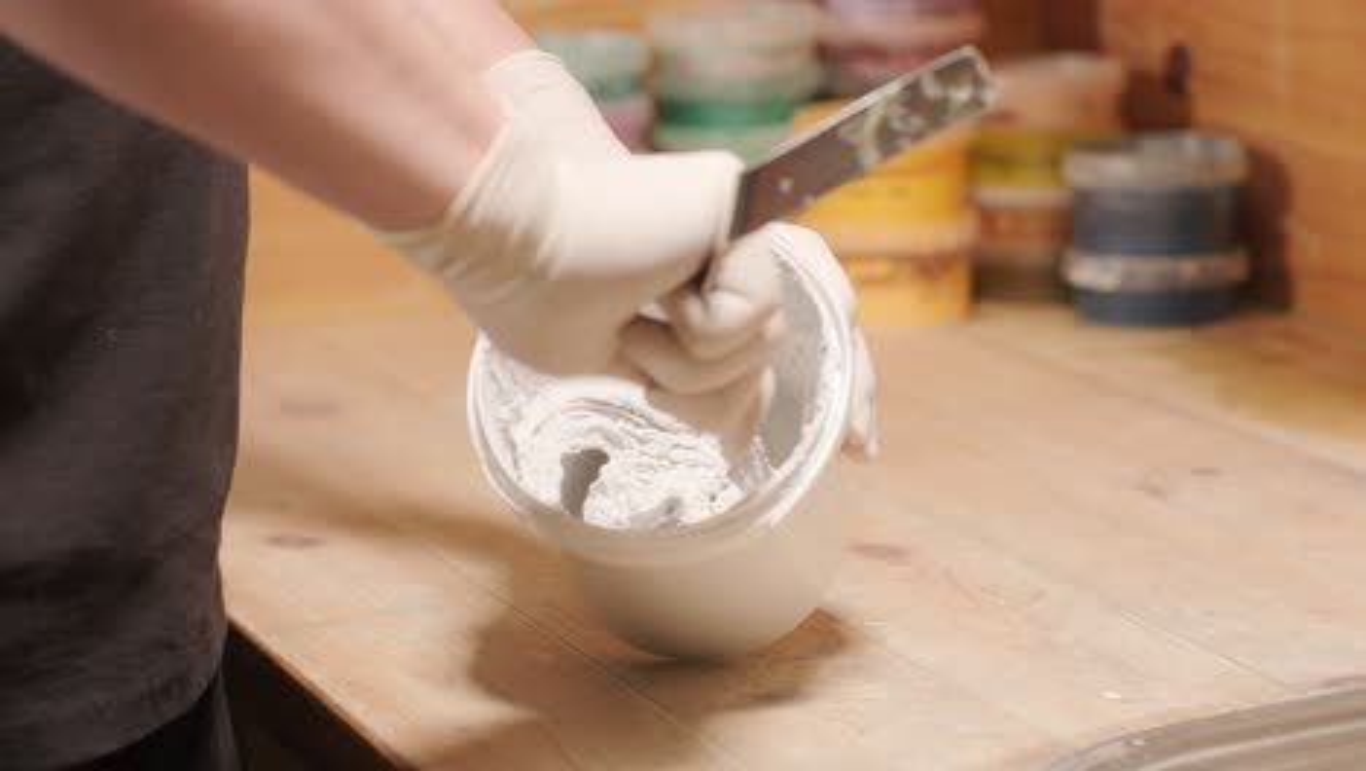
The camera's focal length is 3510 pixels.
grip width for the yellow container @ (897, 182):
0.11 m
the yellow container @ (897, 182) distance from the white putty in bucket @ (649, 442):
0.65 m
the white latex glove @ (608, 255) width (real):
0.11 m
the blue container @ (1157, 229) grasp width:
0.12 m
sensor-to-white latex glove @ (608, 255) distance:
1.44 m
